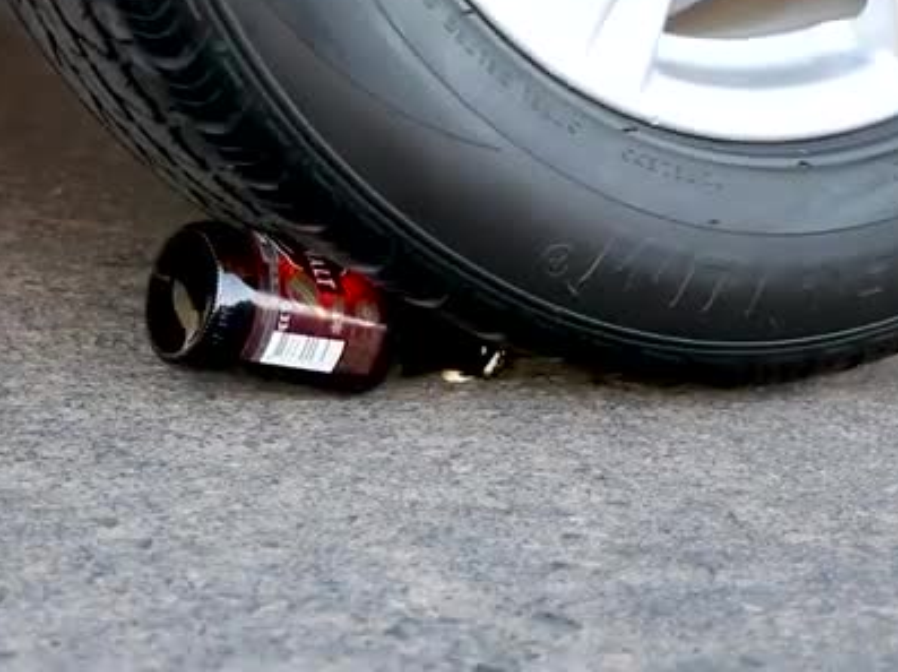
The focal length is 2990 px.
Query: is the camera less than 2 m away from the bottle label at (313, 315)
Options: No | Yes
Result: Yes
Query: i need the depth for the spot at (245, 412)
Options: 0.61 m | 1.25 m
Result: 1.25 m
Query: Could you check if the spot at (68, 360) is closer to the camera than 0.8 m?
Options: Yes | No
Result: No
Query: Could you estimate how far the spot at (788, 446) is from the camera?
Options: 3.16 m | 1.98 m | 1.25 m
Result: 1.25 m
